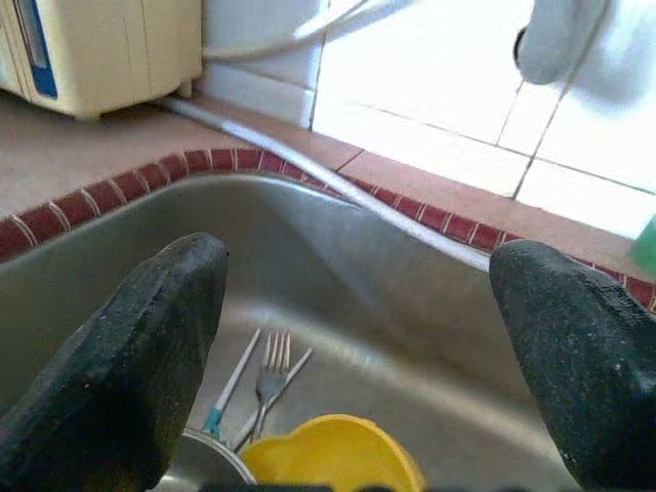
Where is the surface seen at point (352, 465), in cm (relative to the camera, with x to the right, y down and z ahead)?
(1.5, 13.7, 25.0)

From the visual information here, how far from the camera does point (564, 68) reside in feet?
0.743

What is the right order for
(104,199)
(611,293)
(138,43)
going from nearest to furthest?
(611,293)
(104,199)
(138,43)

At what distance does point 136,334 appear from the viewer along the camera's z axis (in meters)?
0.061

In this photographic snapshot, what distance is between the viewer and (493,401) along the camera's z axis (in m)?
0.320

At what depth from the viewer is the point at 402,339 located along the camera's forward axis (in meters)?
0.335

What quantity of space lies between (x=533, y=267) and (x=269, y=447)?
22.2 centimetres

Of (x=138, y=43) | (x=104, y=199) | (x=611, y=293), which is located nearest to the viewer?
(x=611, y=293)

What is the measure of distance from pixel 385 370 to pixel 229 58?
1.027 ft

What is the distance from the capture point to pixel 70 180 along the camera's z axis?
247mm

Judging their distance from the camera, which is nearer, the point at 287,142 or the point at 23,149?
the point at 23,149

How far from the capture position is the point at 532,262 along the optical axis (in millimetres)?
86

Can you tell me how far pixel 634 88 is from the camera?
27.5cm

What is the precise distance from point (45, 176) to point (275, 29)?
0.219m

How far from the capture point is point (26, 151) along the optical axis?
10.44 inches

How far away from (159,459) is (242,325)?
0.965ft

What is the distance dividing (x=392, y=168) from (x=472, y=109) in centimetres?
7.6

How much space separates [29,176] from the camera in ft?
0.796

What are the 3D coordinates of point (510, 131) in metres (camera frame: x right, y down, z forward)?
(0.141, -0.083, 0.316)

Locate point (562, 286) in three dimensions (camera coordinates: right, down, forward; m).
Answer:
(0.043, 0.008, 0.075)

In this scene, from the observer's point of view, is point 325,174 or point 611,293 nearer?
point 611,293

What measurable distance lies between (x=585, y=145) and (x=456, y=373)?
0.197 metres
